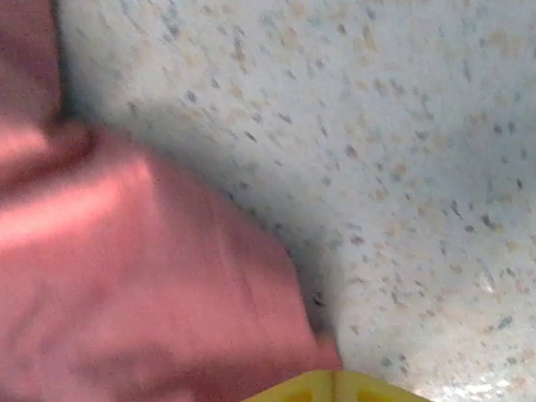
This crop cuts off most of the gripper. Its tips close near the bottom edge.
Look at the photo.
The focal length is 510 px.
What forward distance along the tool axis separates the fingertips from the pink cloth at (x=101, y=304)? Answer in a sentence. The approach-axis offset between the TCP and the pink cloth at (x=101, y=304) is 6.3cm.
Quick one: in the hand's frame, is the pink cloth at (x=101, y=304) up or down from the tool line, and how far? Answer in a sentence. The gripper's vertical error to the pink cloth at (x=101, y=304), expressed in its own frame, is 2.7cm down.
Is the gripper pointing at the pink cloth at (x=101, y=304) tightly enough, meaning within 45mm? nope
